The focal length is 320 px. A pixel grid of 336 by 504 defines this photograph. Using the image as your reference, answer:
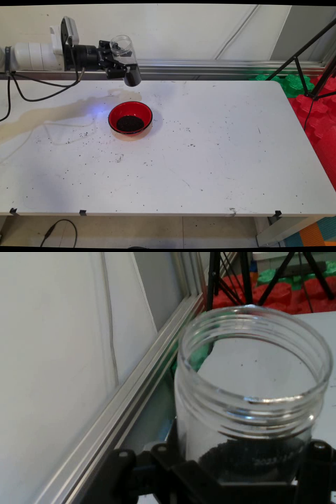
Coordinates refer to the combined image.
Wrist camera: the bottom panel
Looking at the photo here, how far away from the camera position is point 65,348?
24.04 inches

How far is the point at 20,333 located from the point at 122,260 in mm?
356

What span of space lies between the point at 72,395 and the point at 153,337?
350 mm

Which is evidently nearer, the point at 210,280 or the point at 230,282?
the point at 210,280

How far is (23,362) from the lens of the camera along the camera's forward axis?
52.4 cm

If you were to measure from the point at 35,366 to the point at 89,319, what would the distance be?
0.575 feet

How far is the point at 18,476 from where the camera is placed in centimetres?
51.8

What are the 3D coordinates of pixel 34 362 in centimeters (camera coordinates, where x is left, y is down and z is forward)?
(22.7, -2.7, 54.5)

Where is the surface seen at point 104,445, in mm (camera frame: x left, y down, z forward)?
(118, 124, 587)

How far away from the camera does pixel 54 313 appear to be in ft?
1.918

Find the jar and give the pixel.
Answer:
(252, 394)

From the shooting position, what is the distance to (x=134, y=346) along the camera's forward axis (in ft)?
2.703

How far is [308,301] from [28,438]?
805mm

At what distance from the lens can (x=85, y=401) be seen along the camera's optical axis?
660mm

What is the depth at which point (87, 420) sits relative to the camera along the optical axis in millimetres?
659

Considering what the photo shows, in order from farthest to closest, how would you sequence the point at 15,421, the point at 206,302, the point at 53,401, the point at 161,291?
the point at 206,302 > the point at 161,291 > the point at 53,401 > the point at 15,421

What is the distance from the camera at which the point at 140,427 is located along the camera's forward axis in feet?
2.820

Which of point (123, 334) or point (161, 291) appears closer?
point (123, 334)
